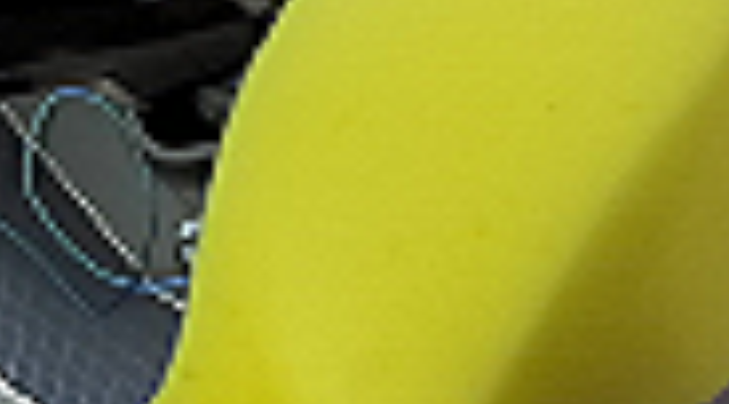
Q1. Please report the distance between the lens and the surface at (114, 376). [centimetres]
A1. about 96.3 centimetres

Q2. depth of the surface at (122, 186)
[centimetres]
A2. about 58.1 centimetres

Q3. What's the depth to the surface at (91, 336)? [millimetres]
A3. about 947 millimetres

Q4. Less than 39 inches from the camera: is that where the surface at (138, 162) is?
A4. yes

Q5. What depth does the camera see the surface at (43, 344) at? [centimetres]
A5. about 101.3 centimetres

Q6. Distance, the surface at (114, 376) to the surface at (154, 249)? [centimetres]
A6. about 46.7 centimetres

